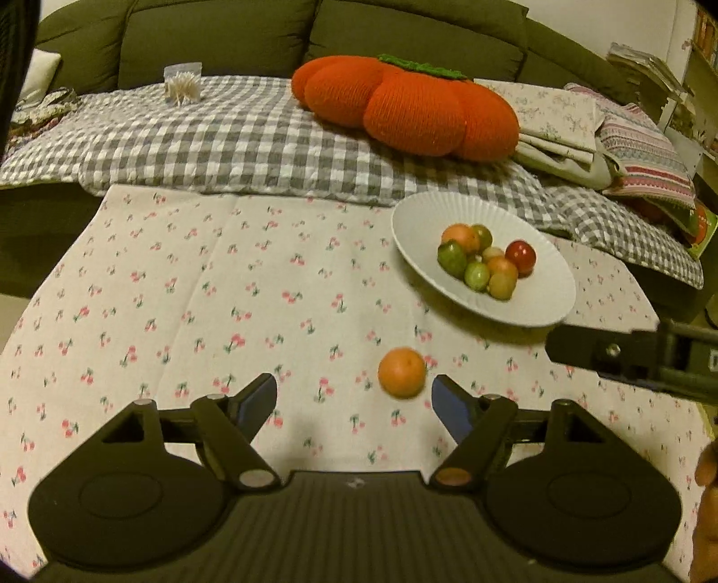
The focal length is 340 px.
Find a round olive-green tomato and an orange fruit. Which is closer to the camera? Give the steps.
Round olive-green tomato: at (452, 258), depth ≈ 31.1 cm
Orange fruit: at (402, 369), depth ≈ 22.4 cm
Comparison: 22.4 < 31.1
Answer: orange fruit
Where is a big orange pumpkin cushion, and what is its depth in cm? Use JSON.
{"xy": [420, 114], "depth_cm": 35.2}
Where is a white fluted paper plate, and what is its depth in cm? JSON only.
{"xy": [542, 300], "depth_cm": 30.3}
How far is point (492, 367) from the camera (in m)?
0.264
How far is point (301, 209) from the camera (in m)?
0.377
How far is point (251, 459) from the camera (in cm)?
6.7
